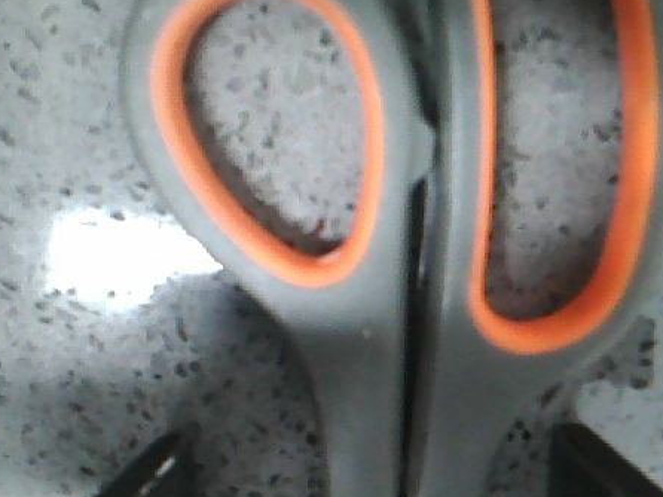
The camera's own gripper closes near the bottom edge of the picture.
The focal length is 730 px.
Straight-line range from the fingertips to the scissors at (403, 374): 0.7 inches.
